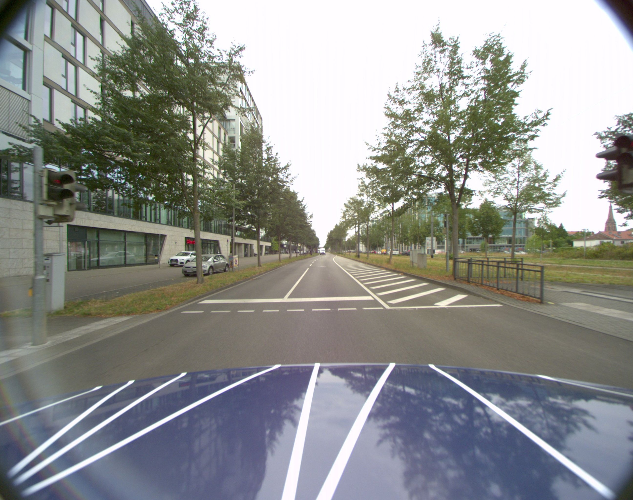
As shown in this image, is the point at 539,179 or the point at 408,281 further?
the point at 539,179

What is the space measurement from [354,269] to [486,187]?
50.2 ft

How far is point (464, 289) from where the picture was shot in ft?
25.2

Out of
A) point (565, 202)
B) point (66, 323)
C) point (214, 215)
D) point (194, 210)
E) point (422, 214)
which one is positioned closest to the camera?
point (66, 323)

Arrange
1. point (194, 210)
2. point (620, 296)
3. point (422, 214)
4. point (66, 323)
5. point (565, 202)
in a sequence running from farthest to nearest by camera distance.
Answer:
1. point (422, 214)
2. point (565, 202)
3. point (194, 210)
4. point (620, 296)
5. point (66, 323)

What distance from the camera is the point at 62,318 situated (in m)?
5.94

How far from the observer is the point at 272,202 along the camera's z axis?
19.2 m

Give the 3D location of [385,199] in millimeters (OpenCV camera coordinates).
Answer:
(3432, -2688, 11313)

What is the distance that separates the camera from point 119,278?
14.2 meters

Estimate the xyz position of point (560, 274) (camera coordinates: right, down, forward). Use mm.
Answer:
(12866, 1182, 11759)

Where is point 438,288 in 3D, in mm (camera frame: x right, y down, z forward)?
(4756, 1408, 8730)

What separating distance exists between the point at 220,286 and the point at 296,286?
11.2 feet

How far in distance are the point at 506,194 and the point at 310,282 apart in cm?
2023

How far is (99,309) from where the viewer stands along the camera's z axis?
6803 mm

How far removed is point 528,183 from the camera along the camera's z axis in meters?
20.6

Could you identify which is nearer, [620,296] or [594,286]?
[620,296]

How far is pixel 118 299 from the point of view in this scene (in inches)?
306

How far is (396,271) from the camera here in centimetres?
1436

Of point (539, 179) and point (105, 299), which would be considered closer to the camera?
point (105, 299)

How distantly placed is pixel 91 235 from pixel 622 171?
28.2 metres

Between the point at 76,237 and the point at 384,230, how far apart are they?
189ft

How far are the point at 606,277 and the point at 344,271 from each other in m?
13.1

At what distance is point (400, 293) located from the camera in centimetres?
804
